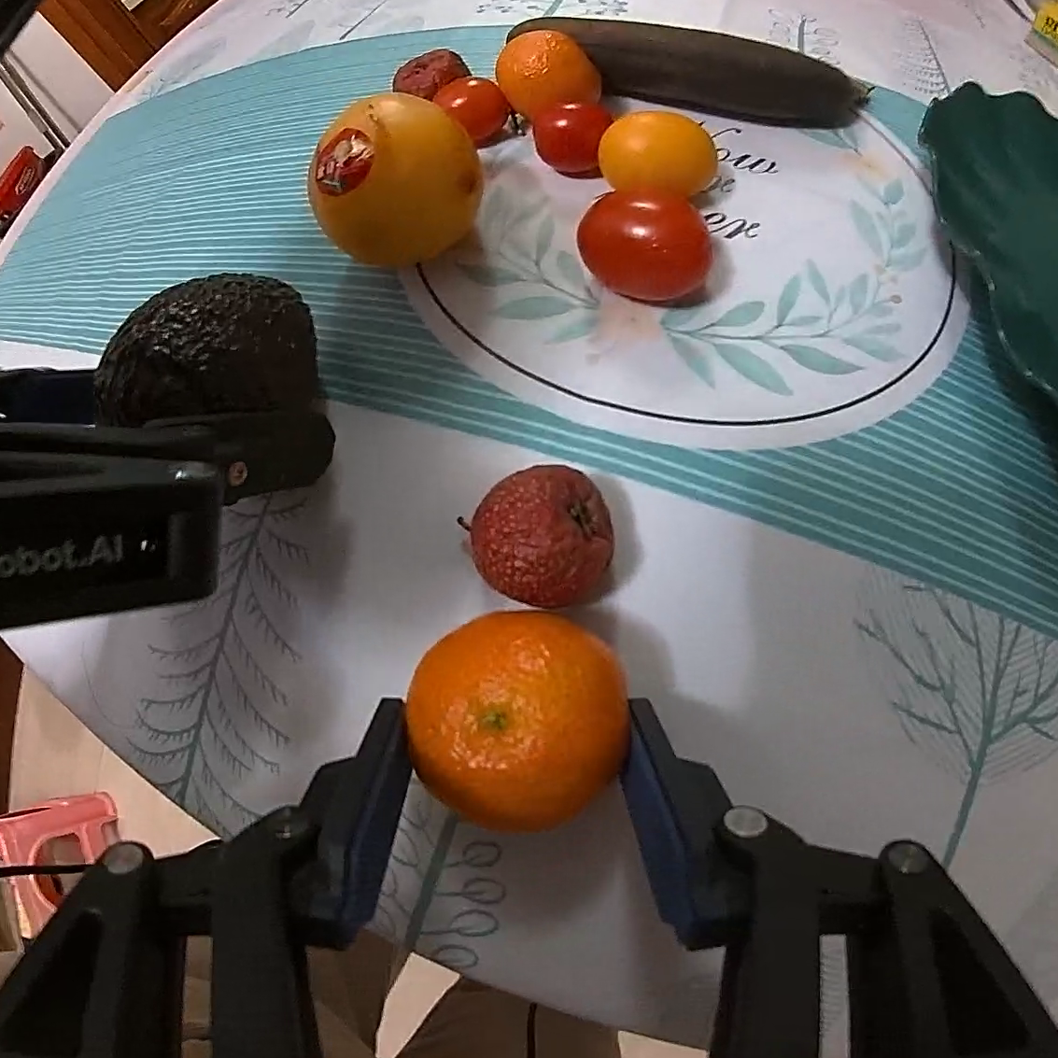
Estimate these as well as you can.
Is the sticker at <344, 163> lost if only the right half of the frame is kept?
Answer: yes
To help a person at the camera spot the red lychee-like fruit at <543, 534>, should I tell them it's left or right of the sticker at <344, 163>?
Answer: right
If a horizontal line swept up the image from its bottom edge, which would it touch first, the sticker at <344, 163> or the orange mandarin at <517, 721>?
Answer: the orange mandarin
If y increases upward from the bottom of the image, is the y of the sticker at <344, 163> minus the y of the orange mandarin at <517, 721> negative or positive?
Answer: positive
